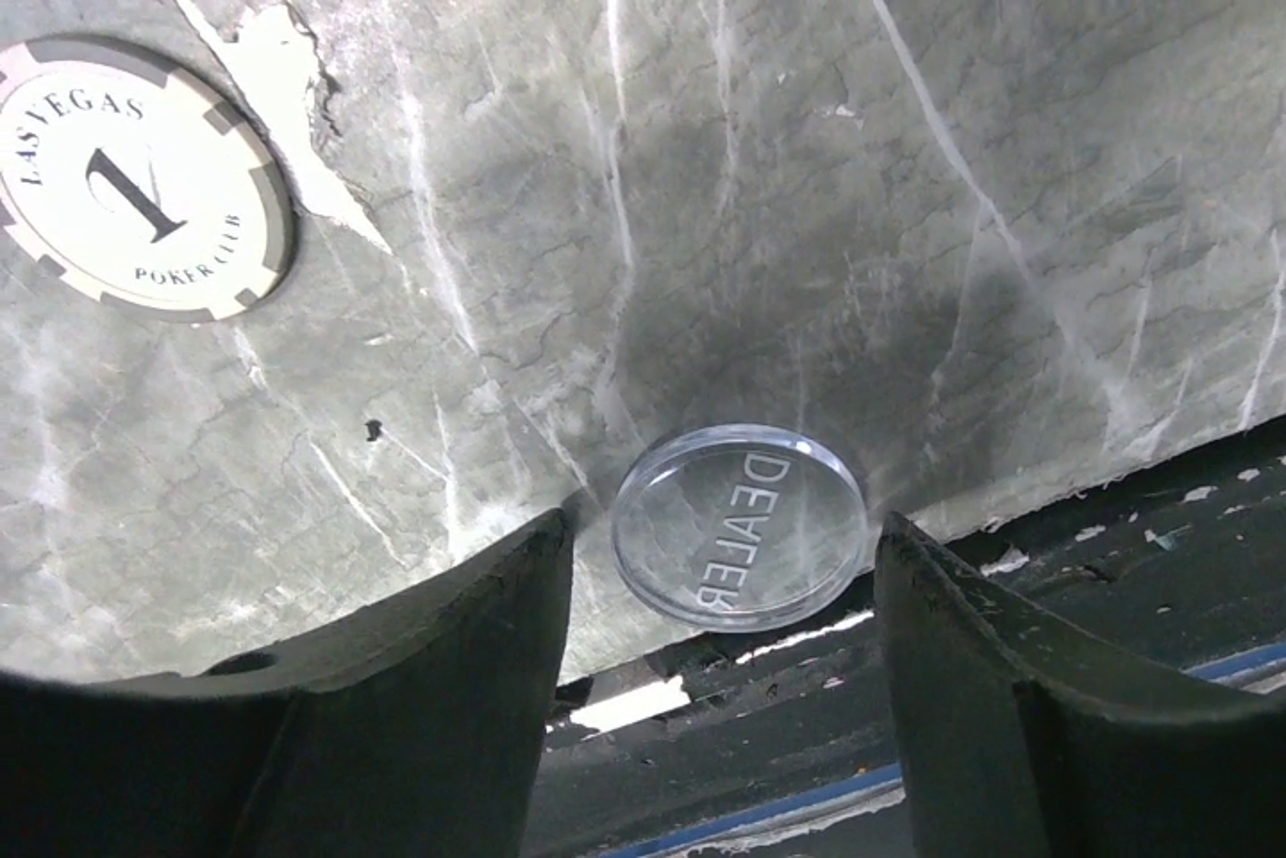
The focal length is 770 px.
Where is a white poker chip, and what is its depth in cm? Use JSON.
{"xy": [134, 177], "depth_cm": 10.6}
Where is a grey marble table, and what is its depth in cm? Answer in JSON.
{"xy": [1002, 217], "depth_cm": 12.0}
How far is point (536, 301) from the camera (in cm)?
12.3
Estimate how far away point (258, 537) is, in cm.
14.9
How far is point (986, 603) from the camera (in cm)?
9.8
